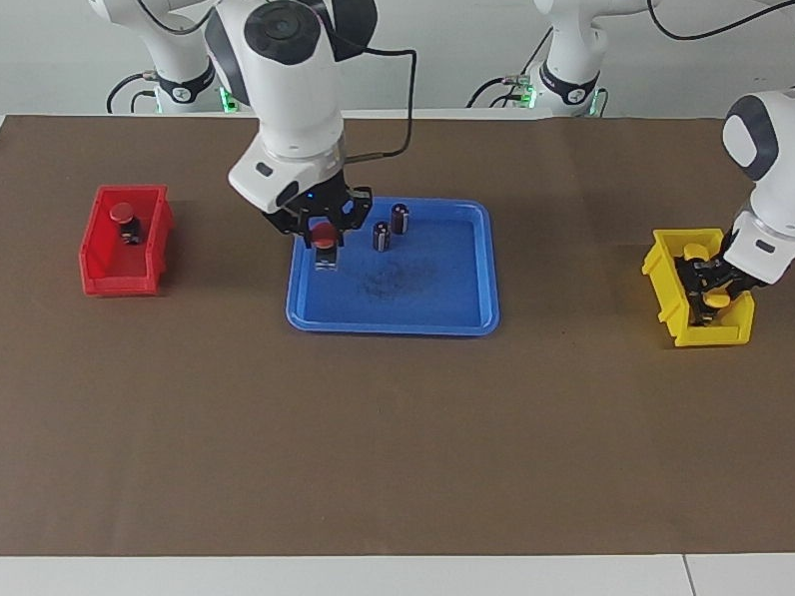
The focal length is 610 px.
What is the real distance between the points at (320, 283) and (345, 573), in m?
0.427
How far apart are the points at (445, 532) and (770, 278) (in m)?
0.512
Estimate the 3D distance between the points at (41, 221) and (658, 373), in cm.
105.4
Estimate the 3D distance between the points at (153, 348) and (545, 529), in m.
0.619
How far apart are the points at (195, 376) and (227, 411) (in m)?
0.077
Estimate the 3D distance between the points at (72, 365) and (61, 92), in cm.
132.7
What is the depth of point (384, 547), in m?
0.787
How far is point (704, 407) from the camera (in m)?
0.901
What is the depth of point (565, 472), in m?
0.846
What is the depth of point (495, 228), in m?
1.078
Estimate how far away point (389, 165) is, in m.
1.170
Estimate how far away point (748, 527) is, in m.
0.808
